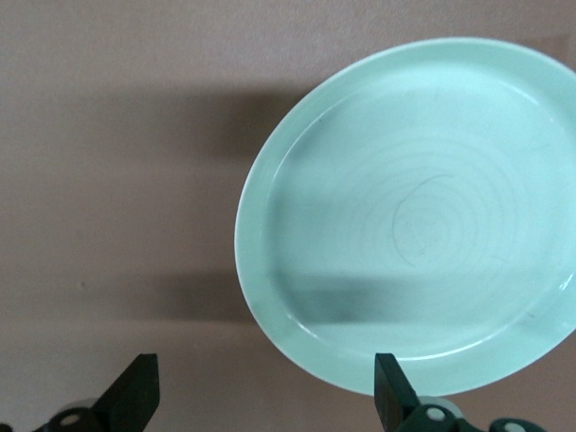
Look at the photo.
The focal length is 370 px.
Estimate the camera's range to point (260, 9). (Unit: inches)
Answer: 6.0in.
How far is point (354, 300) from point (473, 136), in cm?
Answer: 10.0cm.
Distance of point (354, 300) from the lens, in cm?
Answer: 19.7cm.
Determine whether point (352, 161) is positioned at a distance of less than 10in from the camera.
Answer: Yep.
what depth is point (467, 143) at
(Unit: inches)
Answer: 6.6in.
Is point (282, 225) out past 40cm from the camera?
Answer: Nope.
